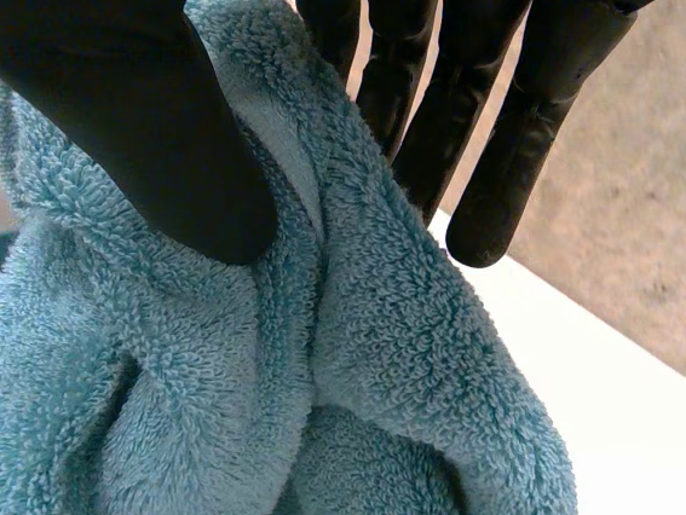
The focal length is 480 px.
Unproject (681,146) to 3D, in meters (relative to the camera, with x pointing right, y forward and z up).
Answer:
(0.409, 0.580, 0.134)

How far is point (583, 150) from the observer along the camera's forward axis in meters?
0.649

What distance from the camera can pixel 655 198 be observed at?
0.601 metres

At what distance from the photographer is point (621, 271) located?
633 millimetres

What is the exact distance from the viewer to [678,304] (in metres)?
0.596

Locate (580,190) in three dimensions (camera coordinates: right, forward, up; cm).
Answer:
(32.5, 65.7, 9.2)

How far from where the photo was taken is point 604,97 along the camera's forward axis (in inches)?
24.72

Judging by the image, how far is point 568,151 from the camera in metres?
0.662

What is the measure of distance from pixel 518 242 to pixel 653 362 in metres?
0.231

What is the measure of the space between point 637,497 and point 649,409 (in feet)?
0.458

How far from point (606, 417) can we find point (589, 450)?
0.063m

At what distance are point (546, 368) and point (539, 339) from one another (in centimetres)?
4.9

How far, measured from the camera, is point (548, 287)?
68.3cm

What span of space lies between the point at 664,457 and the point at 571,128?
41.9 cm

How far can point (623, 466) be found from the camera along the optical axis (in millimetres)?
421

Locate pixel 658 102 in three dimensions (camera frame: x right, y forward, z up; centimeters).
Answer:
(39.0, 59.1, 19.2)

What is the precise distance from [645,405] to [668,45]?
0.426 m

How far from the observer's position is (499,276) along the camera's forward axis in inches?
25.54
